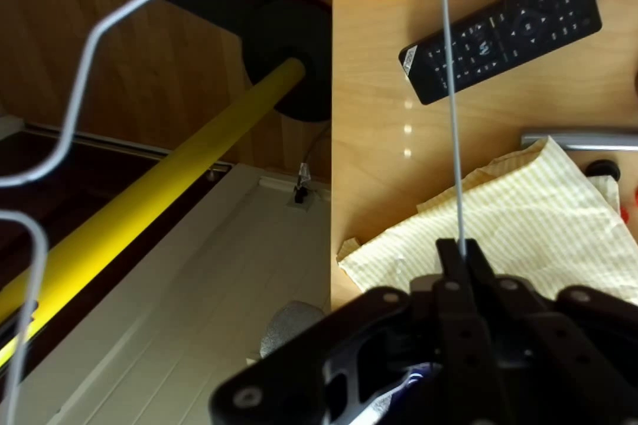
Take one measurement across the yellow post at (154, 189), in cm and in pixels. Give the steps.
Real span ≈ 6.5 cm
Edge pixels: (142, 176), (169, 204)
Apparent span = √((169 − 142)² + (204 − 176)²) = 39 px
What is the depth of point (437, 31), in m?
0.383
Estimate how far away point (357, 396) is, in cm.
11.2
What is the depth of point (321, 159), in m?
1.514
